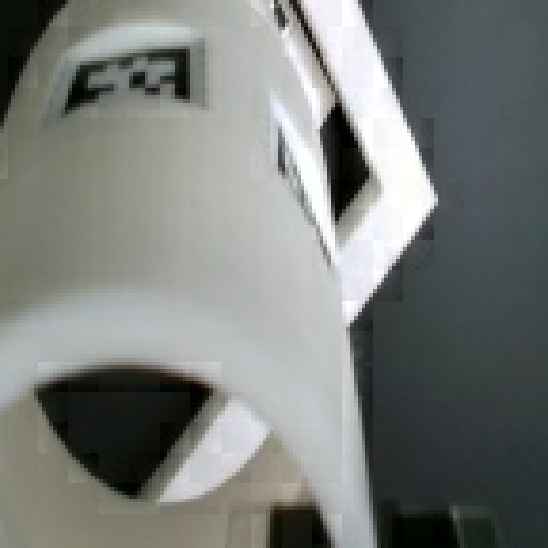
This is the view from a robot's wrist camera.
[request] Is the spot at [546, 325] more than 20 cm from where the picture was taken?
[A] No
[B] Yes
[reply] B
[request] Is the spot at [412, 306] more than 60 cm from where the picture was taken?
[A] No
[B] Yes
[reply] A
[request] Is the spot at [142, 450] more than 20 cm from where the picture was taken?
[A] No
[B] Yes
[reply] B
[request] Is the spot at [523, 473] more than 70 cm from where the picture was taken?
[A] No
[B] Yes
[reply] A
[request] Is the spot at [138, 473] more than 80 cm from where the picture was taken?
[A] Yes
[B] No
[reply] B
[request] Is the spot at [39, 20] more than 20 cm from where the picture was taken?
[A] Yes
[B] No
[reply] A
